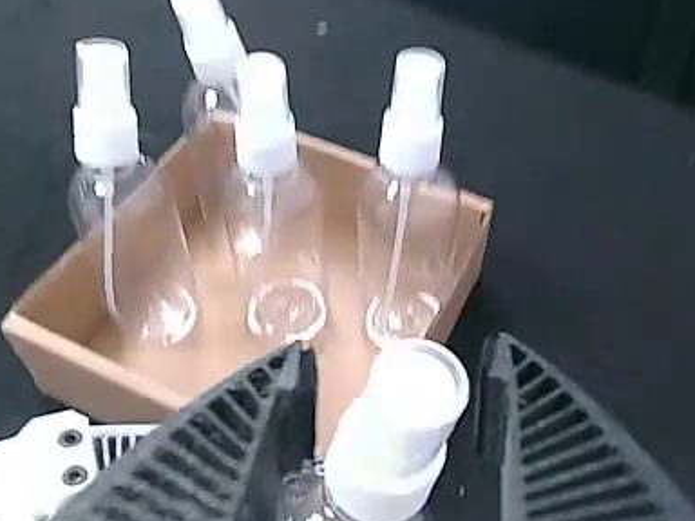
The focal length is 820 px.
**Say which is more distant from the camera: point (619, 275) or point (42, 113).**
Point (42, 113)

**What is the direct line distance between point (618, 198) and point (42, 113)?**
329 mm

**Estimate depth: point (181, 348).**
375 mm

**Now find how far point (619, 275) is from point (19, 246).**
299 mm

**What's the 3D distance point (406, 205) to point (114, 368)?**
127 mm

**Which is farther away in this picture, point (114, 368) or point (618, 198)?**
Point (618, 198)

